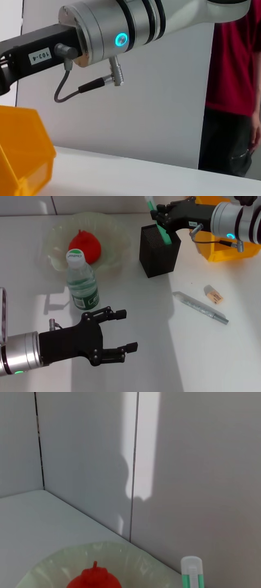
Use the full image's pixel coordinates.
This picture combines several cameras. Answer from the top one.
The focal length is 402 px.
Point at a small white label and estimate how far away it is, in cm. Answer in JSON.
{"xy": [40, 55], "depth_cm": 38.0}
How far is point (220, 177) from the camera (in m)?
0.750
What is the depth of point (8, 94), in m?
0.852
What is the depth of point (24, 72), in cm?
37.9
